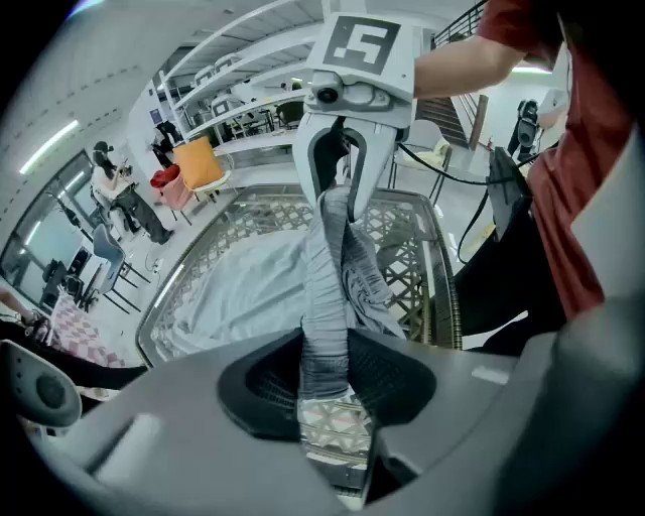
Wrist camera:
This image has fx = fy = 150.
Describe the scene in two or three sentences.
A light grey garment lies on a glass-topped table with a patterned, woven-looking surface, and its gathered band is held by dark gripper jaws in the foreground and a second white gripper opposite. A person in a red top stands on the right. Behind them is a bright indoor space with chairs, other people and a staircase.

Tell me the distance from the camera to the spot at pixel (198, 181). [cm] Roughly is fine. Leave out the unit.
115

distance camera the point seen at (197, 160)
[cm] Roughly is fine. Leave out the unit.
109

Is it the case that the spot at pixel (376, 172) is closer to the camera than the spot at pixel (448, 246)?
Yes.

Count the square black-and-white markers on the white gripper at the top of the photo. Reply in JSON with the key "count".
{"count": 1}

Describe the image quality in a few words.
Wide fisheye distortion, dark corners, slightly soft

